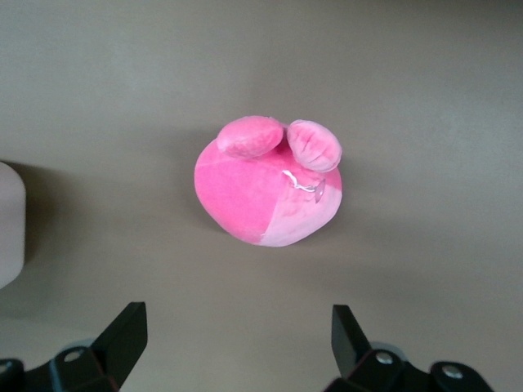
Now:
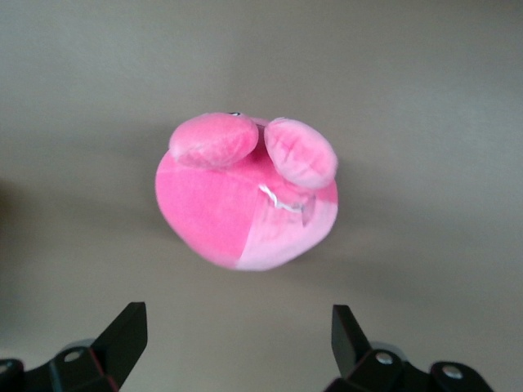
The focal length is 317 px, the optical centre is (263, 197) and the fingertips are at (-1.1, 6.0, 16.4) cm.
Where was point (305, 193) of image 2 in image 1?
[317, 178]
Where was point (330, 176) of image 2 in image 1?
[337, 162]
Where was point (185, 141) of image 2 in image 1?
[233, 136]
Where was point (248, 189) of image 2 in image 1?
[274, 174]
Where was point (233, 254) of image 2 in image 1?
[260, 228]
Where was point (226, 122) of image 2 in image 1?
[262, 122]
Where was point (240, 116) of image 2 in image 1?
[270, 118]
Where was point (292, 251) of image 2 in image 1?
[306, 227]
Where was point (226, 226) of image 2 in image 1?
[256, 204]
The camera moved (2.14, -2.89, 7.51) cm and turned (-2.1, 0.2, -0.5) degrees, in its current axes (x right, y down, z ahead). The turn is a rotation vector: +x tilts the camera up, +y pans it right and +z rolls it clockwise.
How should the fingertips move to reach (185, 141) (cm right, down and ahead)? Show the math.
Match in image 1: (233, 136)
Lens distortion: small
Corrected for the turn = (233, 136) rotated by (2.1, -0.2, 0.5) degrees = (232, 124)
Shift in x = 232 − 185 = 47 px
Pixels from centre = 232 − 263 = -31 px
Depth = (focal length × move right − pixels from centre × move ahead) / shift = (317 × 2.14 − (-31) × 7.51) / 47 = (678.38 − (-232.81)) / 47 = 911.19 / 47 = 19.4 cm
Right of the camera = (x − centre x) × depth / focal length = (185 − 263) × 19.4 / 317 = -4.8 cm
Down from the camera = (y − centre y) × depth / focal length = (141 − 197) × 19.4 / 317 = -3.4 cm
Offset = (right, down, depth) − fingertips = (-4.8, -3.4, 19.4) − (-1.1, 6.0, 16.4) = (-3.7, -9.4, 3.0) cm
Would closing now pinch that exact spot? no
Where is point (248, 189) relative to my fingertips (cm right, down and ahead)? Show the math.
Match in image 1: (274, 174)
Lens distortion: small
Corrected for the turn = (274, 174) rotated by (2.1, -0.2, 0.5) degrees = (273, 162)
Shift in y = 162 − 189 = -27 px
Pixels from centre = 162 − 197 = -35 px
Depth = (focal length × move down − pixels from centre × move ahead) / shift = (317 × (-2.89) − (-35) × 7.51) / (-27) = (-916.13 − (-262.85)) / (-27) = -653.28 / (-27) = 24.2 cm
Right of the camera = (x − centre x) × depth / focal length = (248 − 263) × 24.2 / 317 = -1.1 cm
Down from the camera = (y − centre y) × depth / focal length = (189 − 197) × 24.2 / 317 = -0.6 cm
Offset = (right, down, depth) − fingertips = (-1.1, -0.6, 24.2) − (-1.1, 6.0, 16.4) = (0.0, -6.6, 7.8) cm
Would closing now pinch that exact spot? no
